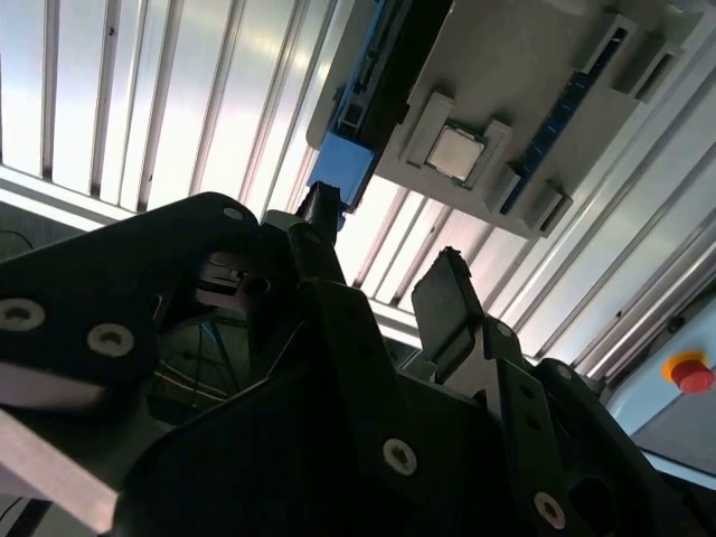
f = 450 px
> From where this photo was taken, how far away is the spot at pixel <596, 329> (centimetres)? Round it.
approximately 43 centimetres
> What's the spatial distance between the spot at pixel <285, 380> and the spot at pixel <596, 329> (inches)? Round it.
approximately 17 inches
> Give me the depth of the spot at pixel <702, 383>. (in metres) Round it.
approximately 0.37 metres
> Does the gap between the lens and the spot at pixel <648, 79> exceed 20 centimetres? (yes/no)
yes
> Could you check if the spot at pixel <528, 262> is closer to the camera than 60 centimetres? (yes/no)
yes
